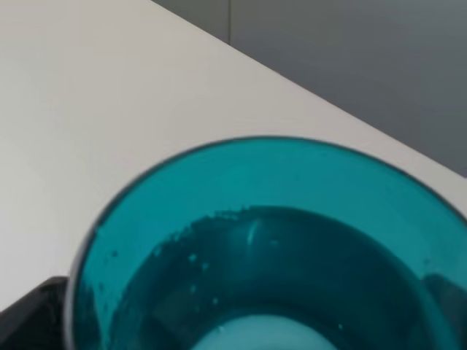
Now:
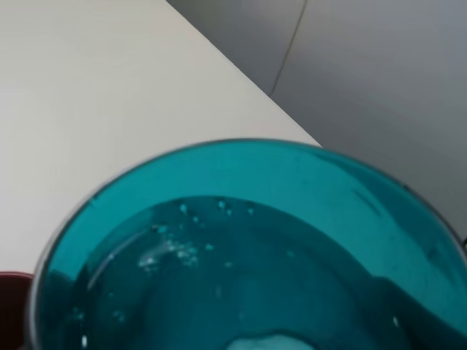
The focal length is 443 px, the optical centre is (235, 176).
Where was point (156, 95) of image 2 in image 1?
out of view
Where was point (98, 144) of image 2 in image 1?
out of view
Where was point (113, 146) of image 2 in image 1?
out of view
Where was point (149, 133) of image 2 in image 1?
out of view
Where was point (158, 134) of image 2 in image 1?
out of view
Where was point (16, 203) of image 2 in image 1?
out of view
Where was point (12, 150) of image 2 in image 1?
out of view
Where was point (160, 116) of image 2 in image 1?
out of view
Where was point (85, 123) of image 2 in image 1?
out of view
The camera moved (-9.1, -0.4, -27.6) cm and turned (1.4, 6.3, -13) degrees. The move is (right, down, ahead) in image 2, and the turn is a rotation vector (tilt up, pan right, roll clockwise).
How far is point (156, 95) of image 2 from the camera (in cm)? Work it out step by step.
In image 1: out of view, so can't triangulate
Depth by eye: about 52.5 cm
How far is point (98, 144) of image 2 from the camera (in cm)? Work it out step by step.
In image 1: out of view, so can't triangulate
Depth by eye: about 44.3 cm
